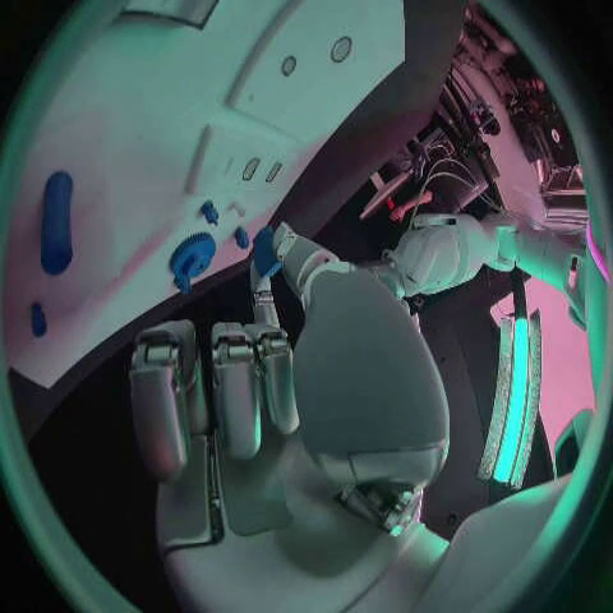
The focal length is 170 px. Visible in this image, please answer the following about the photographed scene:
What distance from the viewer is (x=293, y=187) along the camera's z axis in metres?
0.250

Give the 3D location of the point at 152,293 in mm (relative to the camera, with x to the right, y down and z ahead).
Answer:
(-195, -14, 175)

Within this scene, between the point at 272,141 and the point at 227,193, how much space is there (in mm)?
63

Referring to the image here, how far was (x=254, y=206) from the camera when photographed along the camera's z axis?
0.220 metres

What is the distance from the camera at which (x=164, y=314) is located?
260 millimetres

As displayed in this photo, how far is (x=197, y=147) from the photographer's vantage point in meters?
0.091

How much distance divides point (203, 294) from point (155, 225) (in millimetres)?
262

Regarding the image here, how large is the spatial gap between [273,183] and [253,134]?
0.083 meters

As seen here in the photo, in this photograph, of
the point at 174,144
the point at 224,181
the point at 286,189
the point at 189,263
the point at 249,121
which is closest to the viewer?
the point at 174,144

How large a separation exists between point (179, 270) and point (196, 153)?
0.396 ft

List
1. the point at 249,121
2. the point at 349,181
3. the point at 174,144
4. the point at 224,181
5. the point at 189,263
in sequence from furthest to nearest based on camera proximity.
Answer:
the point at 349,181
the point at 189,263
the point at 224,181
the point at 249,121
the point at 174,144

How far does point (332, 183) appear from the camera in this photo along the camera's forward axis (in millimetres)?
349

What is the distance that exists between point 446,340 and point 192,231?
245.1 centimetres

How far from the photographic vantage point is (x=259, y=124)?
108 millimetres

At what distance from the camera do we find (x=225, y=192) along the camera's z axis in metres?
0.149

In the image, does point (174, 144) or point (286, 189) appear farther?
point (286, 189)

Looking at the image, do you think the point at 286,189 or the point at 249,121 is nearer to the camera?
the point at 249,121

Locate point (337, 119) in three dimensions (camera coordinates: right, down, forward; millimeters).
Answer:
(45, -184, 160)

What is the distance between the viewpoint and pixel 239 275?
0.434 meters

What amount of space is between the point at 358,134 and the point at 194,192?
0.265 metres

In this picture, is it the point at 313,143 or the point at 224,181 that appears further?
the point at 313,143

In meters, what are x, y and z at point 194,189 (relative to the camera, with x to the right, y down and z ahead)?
(-0.089, -0.079, 0.115)

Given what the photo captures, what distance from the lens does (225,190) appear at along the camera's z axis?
145 millimetres
